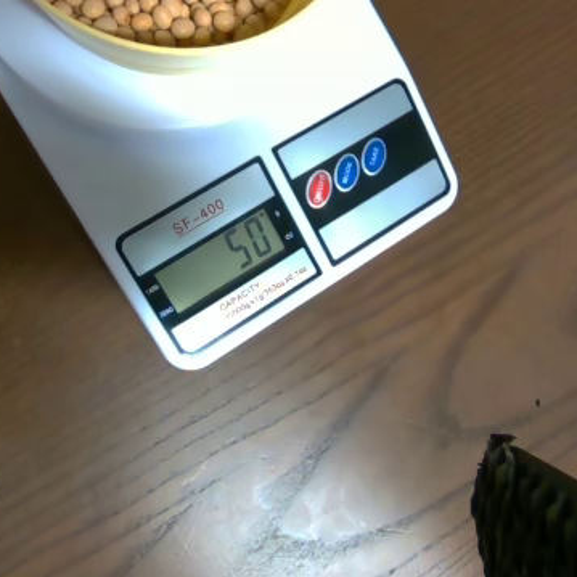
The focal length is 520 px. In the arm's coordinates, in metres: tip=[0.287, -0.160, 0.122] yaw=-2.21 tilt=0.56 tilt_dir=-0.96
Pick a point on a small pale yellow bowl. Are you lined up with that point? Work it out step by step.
Small pale yellow bowl: at (142, 57)
Where the gripper would land: (175, 389)
Error right in the image: about -0.018 m
Error up in the image: about 0.110 m
Image right, in the arm's axes = (cos(yaw), sin(yaw)) = (cos(-2.21), sin(-2.21)) = (-0.597, -0.803)
Image up, in the arm's axes = (-sin(yaw), cos(yaw)) = (0.803, -0.597)
Move = error right * image right + error up * image up = -0.018 * (-0.597, -0.803) + 0.110 * (0.803, -0.597) = (0.099, -0.051) m
New position = tip + move = (0.287, -0.160) + (0.099, -0.051) = (0.386, -0.211) m
Length of the move = sqrt(0.099^2 + (-0.051)^2) = 0.111 m
Lined up (within 0.02 m)? 0.111 >= 0.02, so no
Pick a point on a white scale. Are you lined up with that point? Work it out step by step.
White scale: at (249, 175)
Where the gripper would land: (175, 389)
Error right in the image: about 0.026 m
Error up in the image: about 0.088 m
Image right, in the arm's axes = (cos(yaw), sin(yaw)) = (cos(-2.21), sin(-2.21)) = (-0.597, -0.803)
Image up, in the arm's axes = (-sin(yaw), cos(yaw)) = (0.803, -0.597)
Move = error right * image right + error up * image up = 0.026 * (-0.597, -0.803) + 0.088 * (0.803, -0.597) = (0.055, -0.073) m
New position = tip + move = (0.287, -0.160) + (0.055, -0.073) = (0.342, -0.233) m
Length of the move = sqrt(0.055^2 + (-0.073)^2) = 0.091 m
Lined up (within 0.02 m)? 0.091 >= 0.02, so no
